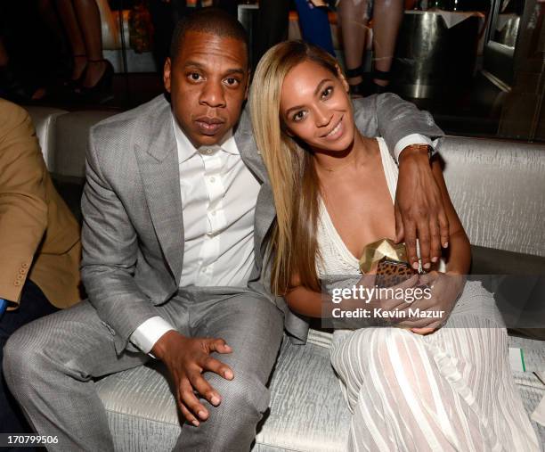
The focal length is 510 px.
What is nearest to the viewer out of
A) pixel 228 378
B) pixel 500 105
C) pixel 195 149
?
pixel 228 378

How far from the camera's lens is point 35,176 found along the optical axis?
1.66 metres

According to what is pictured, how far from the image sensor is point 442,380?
1154mm

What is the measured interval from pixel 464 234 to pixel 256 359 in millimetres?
726

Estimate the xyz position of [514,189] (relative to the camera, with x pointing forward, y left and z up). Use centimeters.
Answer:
(175, -83, 12)

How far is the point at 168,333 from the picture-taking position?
1331mm

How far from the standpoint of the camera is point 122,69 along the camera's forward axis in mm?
3166

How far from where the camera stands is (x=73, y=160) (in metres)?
2.14

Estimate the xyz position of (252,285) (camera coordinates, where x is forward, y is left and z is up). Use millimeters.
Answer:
(1571, 61, -183)

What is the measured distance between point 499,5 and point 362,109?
125 centimetres

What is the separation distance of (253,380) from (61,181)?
1253 millimetres

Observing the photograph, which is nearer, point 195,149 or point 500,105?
point 195,149

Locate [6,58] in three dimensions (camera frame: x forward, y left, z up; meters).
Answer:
(3.51, 1.82, 1.15)

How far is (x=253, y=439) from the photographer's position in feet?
4.11

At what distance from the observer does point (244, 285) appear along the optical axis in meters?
1.60

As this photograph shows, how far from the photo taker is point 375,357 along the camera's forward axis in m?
1.20

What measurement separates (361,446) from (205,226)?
0.71 metres

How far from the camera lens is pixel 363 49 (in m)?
2.63

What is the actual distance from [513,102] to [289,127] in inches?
55.1

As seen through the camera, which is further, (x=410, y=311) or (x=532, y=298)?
(x=532, y=298)

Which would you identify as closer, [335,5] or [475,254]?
[475,254]

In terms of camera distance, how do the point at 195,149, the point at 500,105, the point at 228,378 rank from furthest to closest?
the point at 500,105 → the point at 195,149 → the point at 228,378

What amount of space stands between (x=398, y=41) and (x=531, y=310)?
1.60 m
